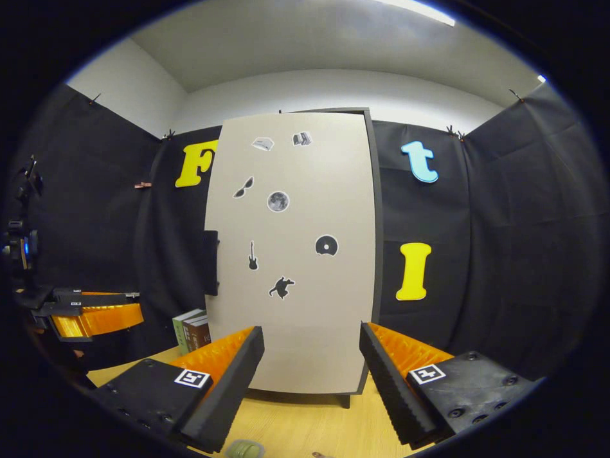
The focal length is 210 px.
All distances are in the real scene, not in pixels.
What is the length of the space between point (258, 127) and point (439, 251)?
86.3cm

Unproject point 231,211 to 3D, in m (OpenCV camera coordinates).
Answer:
(-0.147, -0.041, 0.393)

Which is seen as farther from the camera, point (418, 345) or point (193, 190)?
point (193, 190)

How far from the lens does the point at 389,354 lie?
87 mm

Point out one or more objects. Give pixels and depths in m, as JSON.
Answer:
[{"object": "cabinet door", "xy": [292, 254], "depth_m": 0.373}]

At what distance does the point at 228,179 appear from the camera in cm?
40.2

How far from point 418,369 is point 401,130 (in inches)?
43.81

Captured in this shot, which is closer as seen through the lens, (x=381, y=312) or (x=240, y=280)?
(x=240, y=280)

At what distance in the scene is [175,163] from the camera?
2.789ft

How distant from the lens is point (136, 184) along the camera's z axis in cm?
77.6

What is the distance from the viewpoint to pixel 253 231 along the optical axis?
38.4 cm

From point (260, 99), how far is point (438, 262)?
1.428m

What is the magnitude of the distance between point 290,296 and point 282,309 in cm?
3.3

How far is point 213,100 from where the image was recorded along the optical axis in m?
1.082

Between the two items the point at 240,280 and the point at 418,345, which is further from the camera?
the point at 240,280

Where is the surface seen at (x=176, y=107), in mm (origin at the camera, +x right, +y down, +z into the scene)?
(-970, -1046, 1065)

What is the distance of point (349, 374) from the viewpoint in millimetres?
327

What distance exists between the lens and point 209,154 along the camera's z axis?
0.829 metres
